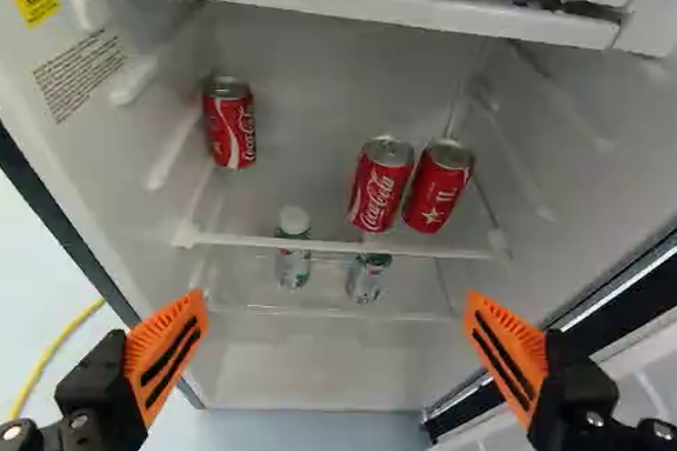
To bring the camera into contact with one of the red can @ (378, 185) or the small bottle @ (294, 269), which needs more travel?
A: the small bottle
B: the red can

A: the small bottle

If they were exactly equal in size, which would fill more of the frame: the small bottle @ (294, 269) or the red can @ (378, 185)?
A: the small bottle
B: the red can

B: the red can

When a scanner sweeps this picture from top to bottom, does it reach the red can @ (378, 185) later than the small bottle @ (294, 269)?
A: no
B: yes

A: no

Suppose the gripper picks items starting from the bottom of the frame and working up. Which of the greenish can @ (370, 276) or the red can @ (378, 185) does it pick first?
A: the red can
B: the greenish can

B: the greenish can

